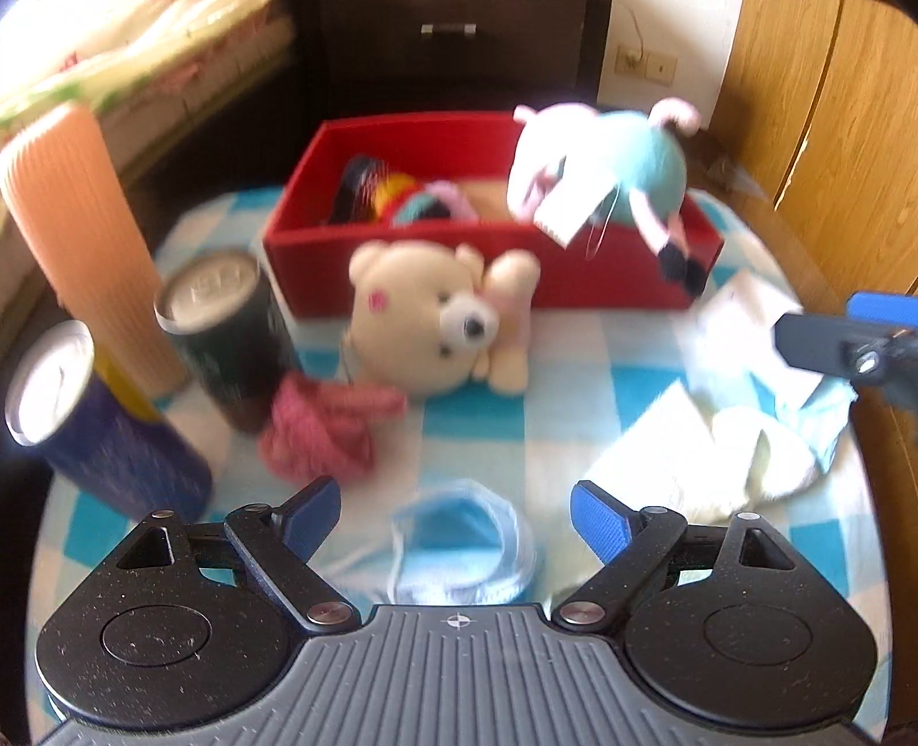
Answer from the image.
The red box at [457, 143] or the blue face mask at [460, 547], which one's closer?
the blue face mask

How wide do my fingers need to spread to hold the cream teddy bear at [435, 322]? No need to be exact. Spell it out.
ninety-five millimetres

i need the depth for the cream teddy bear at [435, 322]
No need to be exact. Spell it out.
two hundred three millimetres

